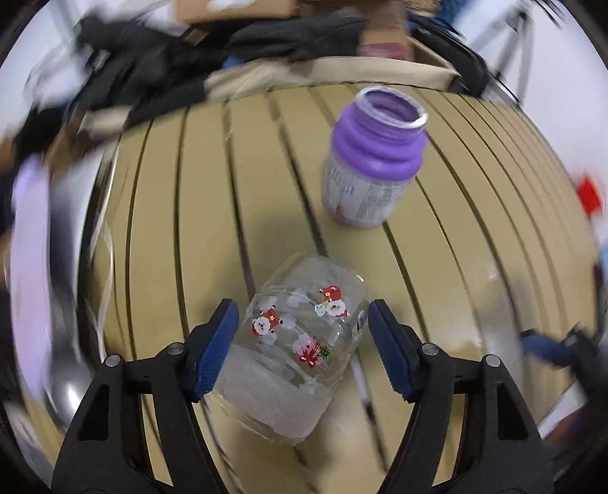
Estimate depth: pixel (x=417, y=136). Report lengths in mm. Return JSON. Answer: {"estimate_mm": 112}
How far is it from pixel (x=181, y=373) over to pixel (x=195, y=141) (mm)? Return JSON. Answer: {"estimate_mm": 252}
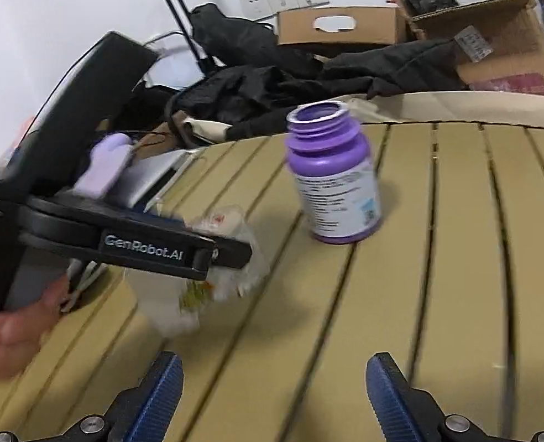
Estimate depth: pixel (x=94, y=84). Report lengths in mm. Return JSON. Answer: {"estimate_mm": 130}
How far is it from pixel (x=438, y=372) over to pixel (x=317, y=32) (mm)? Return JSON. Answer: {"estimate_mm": 555}
